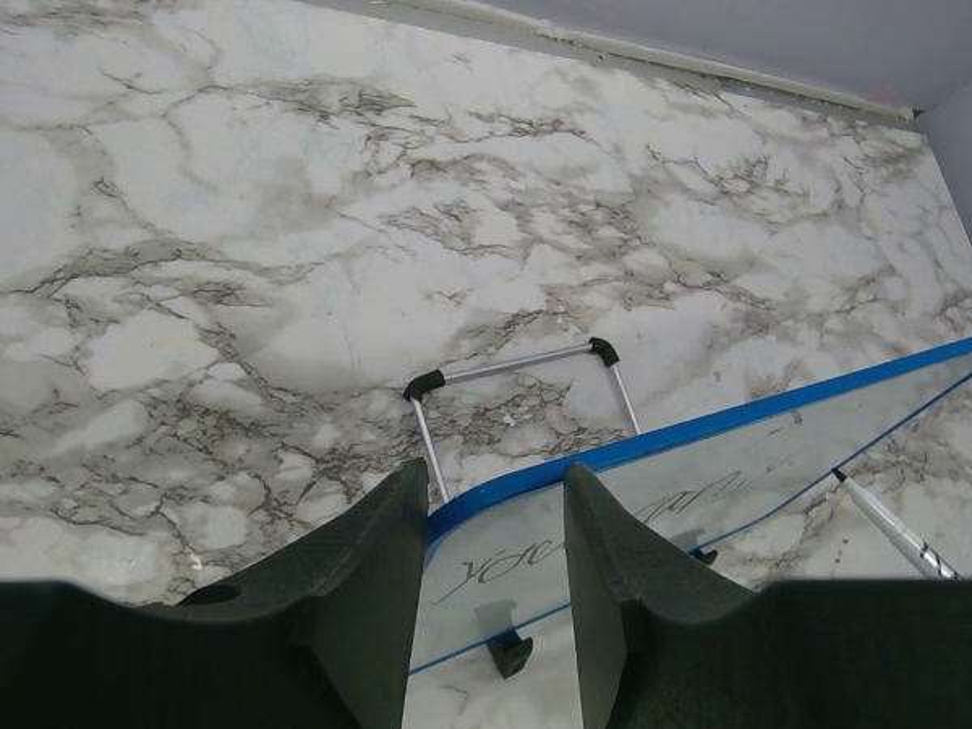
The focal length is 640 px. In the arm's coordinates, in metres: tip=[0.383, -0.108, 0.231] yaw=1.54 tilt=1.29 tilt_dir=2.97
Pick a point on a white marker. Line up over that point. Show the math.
White marker: at (909, 543)
Spot straight below the gripper: (494, 476)
Offset right in the picture ≈ 0.199 m
Offset up in the picture ≈ 0.003 m
Picture right, in the arm's axes = (cos(yaw), sin(yaw)) = (cos(1.54), sin(1.54)) = (0.031, 1.000)
Picture up, in the arm's axes = (-sin(yaw), cos(yaw)) = (-1.000, 0.031)
Move = offset right × picture right + offset up × picture up = 0.199 × (0.031, 1.000) + 0.003 × (-1.000, 0.031) = (0.003, 0.199) m
Goal = tip + move = (0.383, -0.108) + (0.003, 0.199) = (0.386, 0.091) m
Length of the move = √(0.003² + 0.199²) = 0.199 m
Lined up to begin with (within 0.02 m)? 0.199 ≥ 0.02, so no
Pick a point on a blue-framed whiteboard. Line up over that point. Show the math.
Blue-framed whiteboard: at (473, 567)
Spot straight below the gripper: (494, 476)
Offset right in the picture ≈ 0.014 m, ignoring height (the point only appears left of the landing spot because of the viewpoint)
Offset up in the picture ≈ -0.015 m
Picture right, in the arm's axes = (cos(yaw), sin(yaw)) = (cos(1.54), sin(1.54)) = (0.031, 1.000)
Picture up, in the arm's axes = (-sin(yaw), cos(yaw)) = (-1.000, 0.031)
Move = offset right × picture right + offset up × picture up = 0.014 × (0.031, 1.000) + (-0.015) × (-1.000, 0.031) = (0.015, 0.014) m
Goal = tip + move = (0.383, -0.108) + (0.015, 0.014) = (0.398, -0.094) m
Length of the move = √(0.015² + 0.014²) = 0.021 m
Lined up to begin with (within 0.02 m)? 0.021 ≥ 0.02, so no
